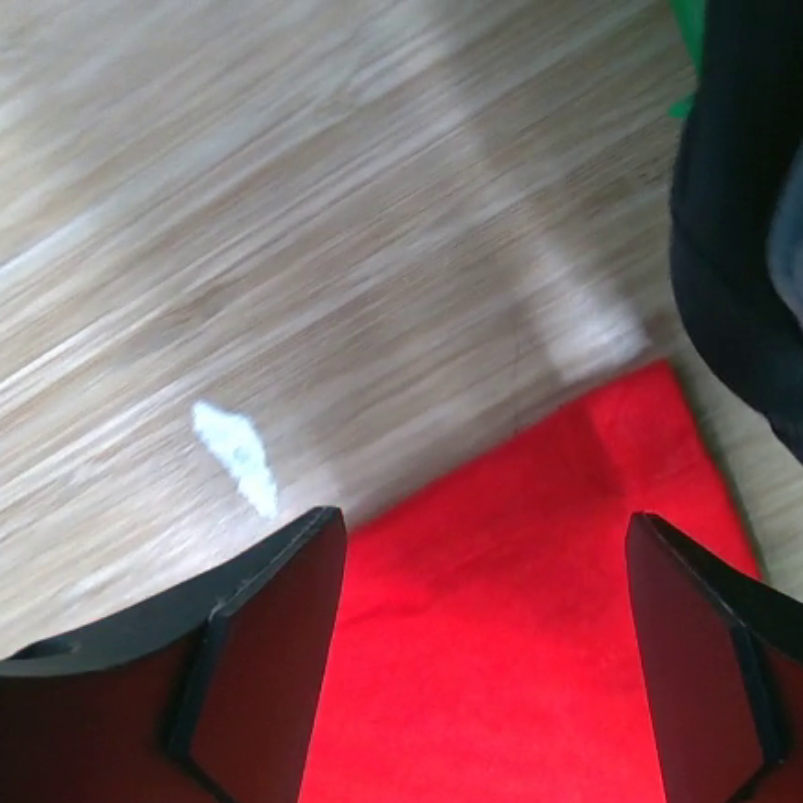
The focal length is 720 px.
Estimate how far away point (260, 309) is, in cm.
14.2
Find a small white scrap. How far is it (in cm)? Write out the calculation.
Pixel: (226, 432)
Edges: (203, 401), (276, 498)
Size in the image = √((276 − 203)² + (498 − 401)²) = 121 px
Real size ≈ 2.6 cm
Distance from the camera = focal length × real size ÷ size in the image = 720 × 2.6 ÷ 121 = 15.5 cm
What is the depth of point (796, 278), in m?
0.065
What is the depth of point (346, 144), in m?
0.130
